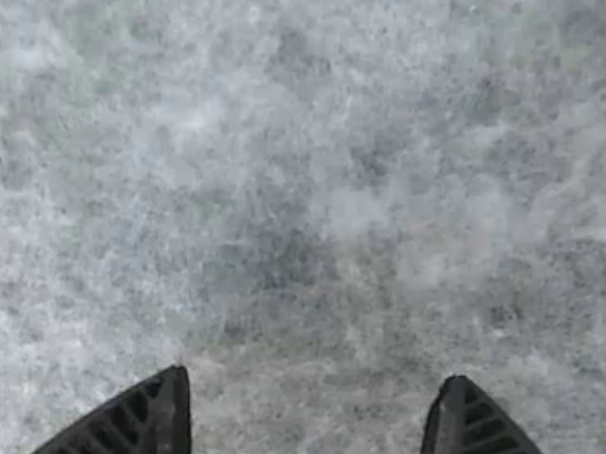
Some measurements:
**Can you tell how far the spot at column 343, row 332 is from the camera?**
14.3 cm

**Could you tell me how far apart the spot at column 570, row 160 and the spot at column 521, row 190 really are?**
1.1 cm

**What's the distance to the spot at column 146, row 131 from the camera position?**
13.5 cm

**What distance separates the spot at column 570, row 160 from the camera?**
14.8 cm

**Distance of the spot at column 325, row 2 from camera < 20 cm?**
yes

